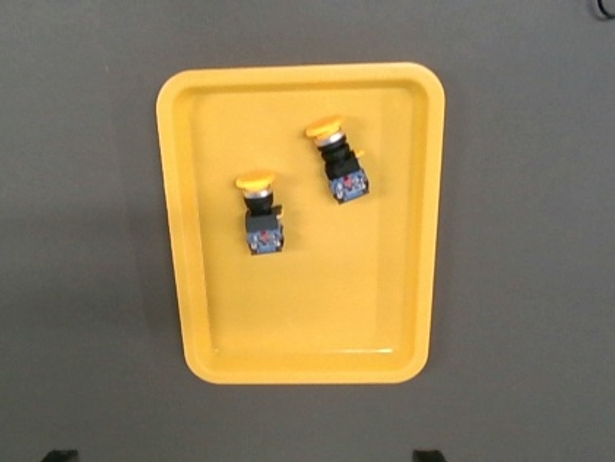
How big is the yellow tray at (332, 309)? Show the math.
True size: about 33.3 cm
Edge pixels: (300, 67), (300, 382)
Size in the image = 382 - 67 = 315 px
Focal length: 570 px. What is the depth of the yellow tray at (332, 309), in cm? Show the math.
Distance from the camera = focal length * true size / size in the image = 570 * 33.3 / 315 = 60.3 cm
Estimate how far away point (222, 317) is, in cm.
63.6
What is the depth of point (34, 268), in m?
0.631
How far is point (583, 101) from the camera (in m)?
0.530
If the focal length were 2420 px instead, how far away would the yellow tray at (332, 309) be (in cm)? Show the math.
Distance from the camera = focal length * true size / size in the image = 2420 * 33.3 / 315 = 255.8 cm
